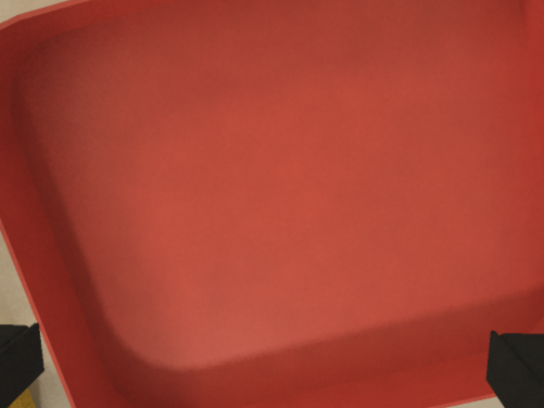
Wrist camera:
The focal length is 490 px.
Tell me the distance from the viewpoint to the tray at (287, 191). Measure in cm.

approximately 28.3 cm

Is the spot at pixel (481, 170) in excess of 20 cm from the lens? True or false?

true

What's the 3D distance the spot at pixel (427, 389) to the tray at (287, 191) (cm)?

approximately 13.9 cm

What distance separates the spot at pixel (524, 24) from the spot at pixel (73, 333) (cm)?

approximately 30.1 cm

I need the actual distance from the spot at pixel (481, 170) to the spot at pixel (257, 324), not the on-screen one. Measure in cm.

approximately 15.9 cm

How far is the spot at pixel (73, 333) from me, looking through this camera (cm)?

approximately 28.8 cm

Identify whichever of the spot at pixel (257, 324) and the spot at pixel (524, 24) lies farther from the camera.

the spot at pixel (257, 324)

